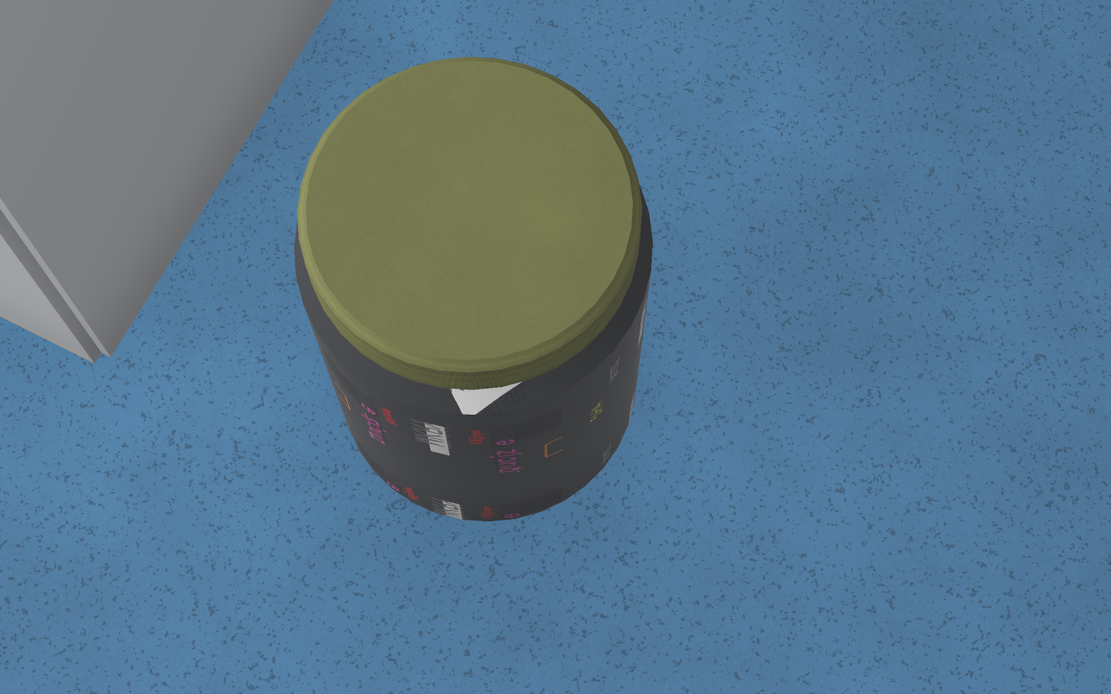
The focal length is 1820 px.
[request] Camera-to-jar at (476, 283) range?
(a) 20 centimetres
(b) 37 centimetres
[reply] (b) 37 centimetres
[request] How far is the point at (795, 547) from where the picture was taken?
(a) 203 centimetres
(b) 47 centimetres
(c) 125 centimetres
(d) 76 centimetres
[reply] (b) 47 centimetres
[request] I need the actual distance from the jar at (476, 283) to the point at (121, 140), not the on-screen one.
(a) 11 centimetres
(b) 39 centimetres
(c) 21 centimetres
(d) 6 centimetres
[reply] (a) 11 centimetres
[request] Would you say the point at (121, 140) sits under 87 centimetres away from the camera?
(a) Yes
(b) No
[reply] (a) Yes
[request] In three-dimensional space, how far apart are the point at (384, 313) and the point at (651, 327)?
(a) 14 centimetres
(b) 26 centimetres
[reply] (a) 14 centimetres
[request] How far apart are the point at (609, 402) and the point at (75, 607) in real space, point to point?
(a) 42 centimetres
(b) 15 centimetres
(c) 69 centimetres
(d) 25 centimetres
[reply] (b) 15 centimetres
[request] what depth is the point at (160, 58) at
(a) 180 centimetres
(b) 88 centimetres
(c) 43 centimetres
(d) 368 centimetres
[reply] (c) 43 centimetres
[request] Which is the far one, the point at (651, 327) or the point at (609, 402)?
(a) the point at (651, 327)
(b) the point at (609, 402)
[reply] (a) the point at (651, 327)
